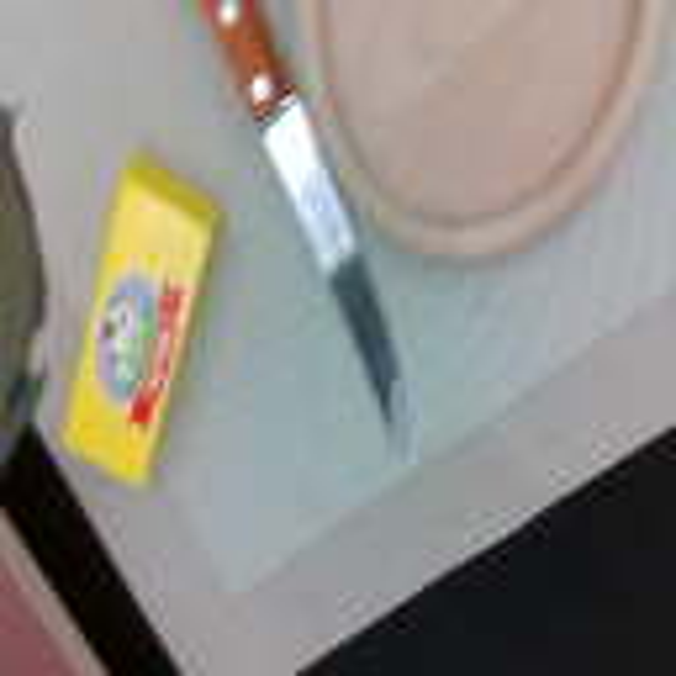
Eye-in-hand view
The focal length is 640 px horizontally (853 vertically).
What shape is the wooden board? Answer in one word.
Round
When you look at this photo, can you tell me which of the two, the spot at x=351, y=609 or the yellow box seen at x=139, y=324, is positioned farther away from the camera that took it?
The spot at x=351, y=609.
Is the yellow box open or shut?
The yellow box looks shut.
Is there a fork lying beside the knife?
No, there is no fork beside the knife.
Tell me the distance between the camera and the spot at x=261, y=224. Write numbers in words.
Twenty-six centimetres.
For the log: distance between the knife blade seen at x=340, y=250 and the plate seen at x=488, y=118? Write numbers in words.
Seven centimetres.
